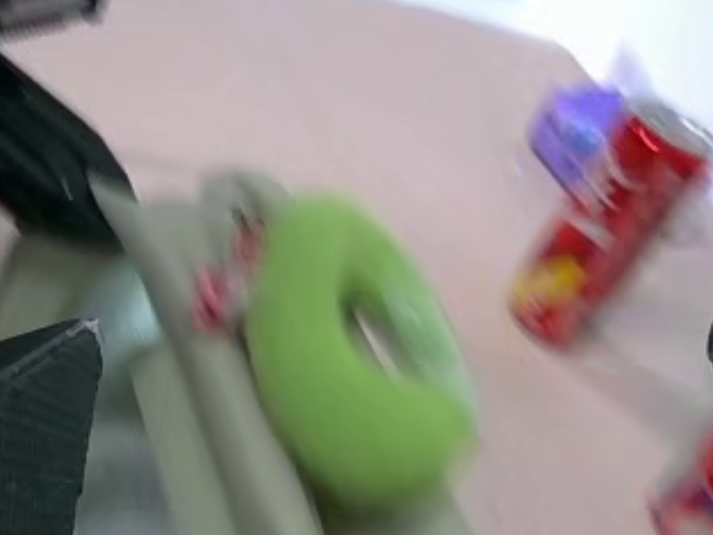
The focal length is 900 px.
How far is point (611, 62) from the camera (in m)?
0.931
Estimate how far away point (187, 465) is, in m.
0.191
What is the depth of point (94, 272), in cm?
23.2
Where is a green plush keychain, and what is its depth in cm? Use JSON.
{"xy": [374, 431], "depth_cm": 17.8}
